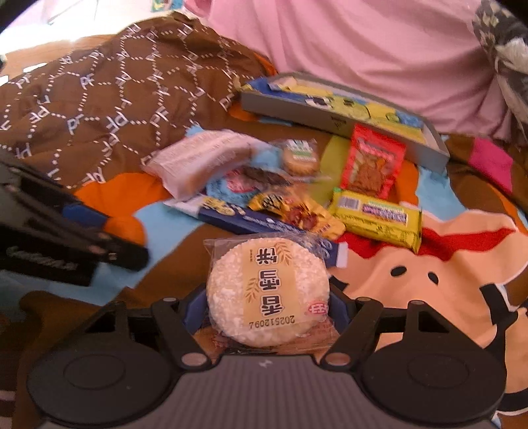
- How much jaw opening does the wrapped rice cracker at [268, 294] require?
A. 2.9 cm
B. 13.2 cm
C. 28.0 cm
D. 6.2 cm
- D
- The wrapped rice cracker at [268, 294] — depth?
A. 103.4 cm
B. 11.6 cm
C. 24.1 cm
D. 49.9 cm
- B
